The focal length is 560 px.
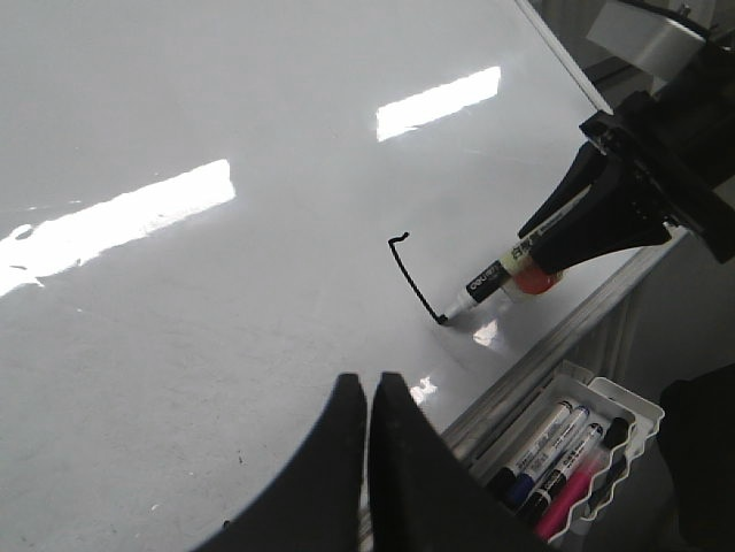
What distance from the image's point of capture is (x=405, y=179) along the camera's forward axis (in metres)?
0.409

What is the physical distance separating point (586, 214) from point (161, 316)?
234 millimetres

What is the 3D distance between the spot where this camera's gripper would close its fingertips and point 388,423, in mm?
27

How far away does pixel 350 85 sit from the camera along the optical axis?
0.418 metres

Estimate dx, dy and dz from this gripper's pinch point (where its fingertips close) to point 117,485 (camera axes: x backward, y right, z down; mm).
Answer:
(-133, -109, 68)

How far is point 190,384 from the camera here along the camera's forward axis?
0.920ft

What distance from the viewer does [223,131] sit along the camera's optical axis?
0.351 metres

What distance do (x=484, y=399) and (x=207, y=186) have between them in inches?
8.59

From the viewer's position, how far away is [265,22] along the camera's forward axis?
403 mm

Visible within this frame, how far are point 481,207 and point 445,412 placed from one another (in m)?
0.164

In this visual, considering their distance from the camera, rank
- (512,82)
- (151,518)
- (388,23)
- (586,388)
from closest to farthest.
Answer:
(151,518)
(388,23)
(512,82)
(586,388)

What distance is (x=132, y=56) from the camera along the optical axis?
0.341m

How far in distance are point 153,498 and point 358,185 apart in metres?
0.222

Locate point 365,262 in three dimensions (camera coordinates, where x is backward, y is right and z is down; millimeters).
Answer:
(-363, -1, 6)

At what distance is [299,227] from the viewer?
13.75 inches

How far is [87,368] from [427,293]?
8.11 inches

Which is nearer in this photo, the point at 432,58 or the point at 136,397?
the point at 136,397

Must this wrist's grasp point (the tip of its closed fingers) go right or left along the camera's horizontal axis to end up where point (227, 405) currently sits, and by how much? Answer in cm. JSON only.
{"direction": "left", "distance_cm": 7.0}

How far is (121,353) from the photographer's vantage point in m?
0.272

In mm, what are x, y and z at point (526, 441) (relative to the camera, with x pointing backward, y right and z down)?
(-542, 151, 179)

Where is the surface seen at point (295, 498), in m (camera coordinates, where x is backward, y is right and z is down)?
(-0.070, -0.009, 0.030)

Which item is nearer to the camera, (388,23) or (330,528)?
(330,528)

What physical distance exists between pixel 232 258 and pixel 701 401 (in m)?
0.869

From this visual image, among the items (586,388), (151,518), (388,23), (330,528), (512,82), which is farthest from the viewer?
(586,388)

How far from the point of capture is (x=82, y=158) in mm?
302

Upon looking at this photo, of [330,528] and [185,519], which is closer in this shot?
[330,528]

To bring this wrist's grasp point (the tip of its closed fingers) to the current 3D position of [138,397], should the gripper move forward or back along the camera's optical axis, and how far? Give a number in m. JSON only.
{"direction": "forward", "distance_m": 0.151}
